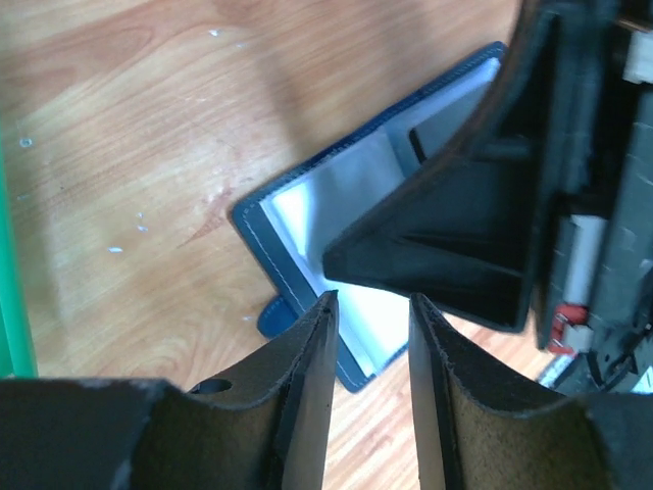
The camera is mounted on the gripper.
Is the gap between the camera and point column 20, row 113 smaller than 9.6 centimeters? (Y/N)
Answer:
N
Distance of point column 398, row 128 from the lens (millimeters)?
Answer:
around 192 millimeters
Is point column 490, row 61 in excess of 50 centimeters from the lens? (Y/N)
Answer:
N
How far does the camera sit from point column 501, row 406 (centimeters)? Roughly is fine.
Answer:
around 6 centimeters
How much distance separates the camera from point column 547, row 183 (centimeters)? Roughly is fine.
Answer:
around 11 centimeters
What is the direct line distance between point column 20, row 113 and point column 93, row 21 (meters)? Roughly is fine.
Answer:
around 0.04 meters
